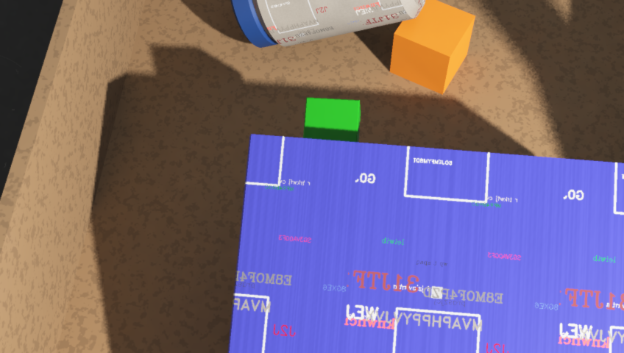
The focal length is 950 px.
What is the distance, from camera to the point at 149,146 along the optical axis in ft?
2.017

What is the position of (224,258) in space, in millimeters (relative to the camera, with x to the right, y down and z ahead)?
(-53, 50, 571)

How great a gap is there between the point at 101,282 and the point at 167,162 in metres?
0.091

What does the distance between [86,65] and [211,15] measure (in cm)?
14.6

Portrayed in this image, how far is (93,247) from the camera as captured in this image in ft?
1.887

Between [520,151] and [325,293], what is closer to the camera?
[325,293]

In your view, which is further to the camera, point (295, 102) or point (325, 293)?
point (295, 102)

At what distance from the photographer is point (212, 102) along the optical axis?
0.634 meters

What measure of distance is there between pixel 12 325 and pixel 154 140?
0.611 feet

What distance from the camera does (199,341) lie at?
543mm

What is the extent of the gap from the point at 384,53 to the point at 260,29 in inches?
3.65

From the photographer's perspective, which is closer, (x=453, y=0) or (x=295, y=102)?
(x=295, y=102)

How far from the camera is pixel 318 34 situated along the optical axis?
2.025ft

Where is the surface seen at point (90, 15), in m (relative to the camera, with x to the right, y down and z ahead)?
(-0.129, -0.094, 0.554)

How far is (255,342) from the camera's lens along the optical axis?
1.500ft

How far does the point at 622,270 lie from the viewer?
457 mm

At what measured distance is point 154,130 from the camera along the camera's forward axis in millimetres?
622
